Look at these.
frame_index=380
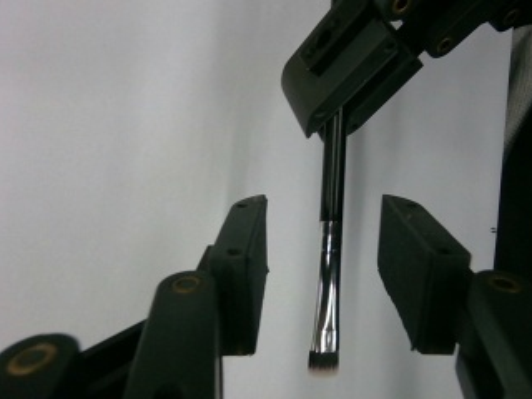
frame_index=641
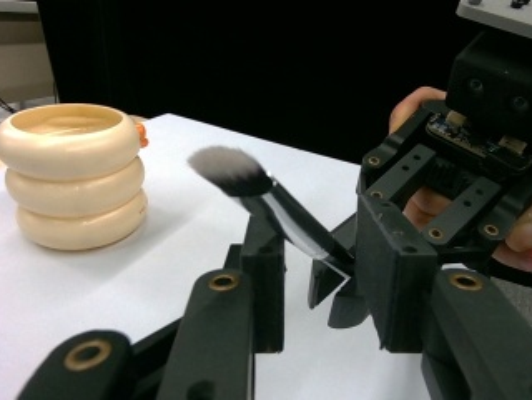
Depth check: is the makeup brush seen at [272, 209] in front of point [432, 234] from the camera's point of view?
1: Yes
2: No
1
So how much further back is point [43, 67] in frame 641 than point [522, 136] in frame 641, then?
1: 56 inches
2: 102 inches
1
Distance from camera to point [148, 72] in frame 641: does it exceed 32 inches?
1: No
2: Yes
2
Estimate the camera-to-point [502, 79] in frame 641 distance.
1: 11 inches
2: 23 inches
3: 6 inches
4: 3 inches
3
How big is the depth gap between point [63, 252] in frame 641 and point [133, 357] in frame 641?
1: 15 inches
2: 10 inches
2
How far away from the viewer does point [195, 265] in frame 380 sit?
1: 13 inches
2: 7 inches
2
